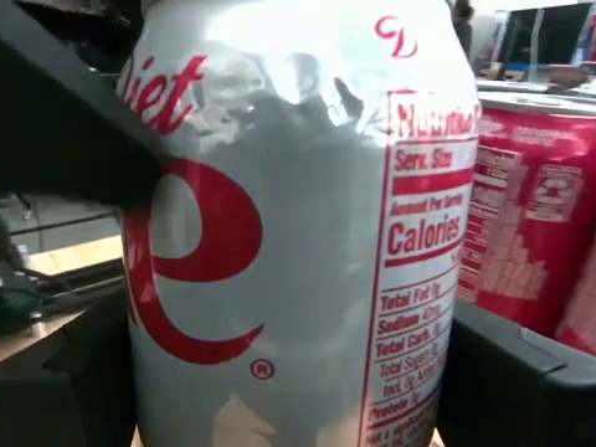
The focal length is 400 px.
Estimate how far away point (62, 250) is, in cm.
63.7
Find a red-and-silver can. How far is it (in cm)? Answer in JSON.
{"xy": [296, 237], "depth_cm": 5.9}
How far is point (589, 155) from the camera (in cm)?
13.5
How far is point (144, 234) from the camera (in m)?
0.065
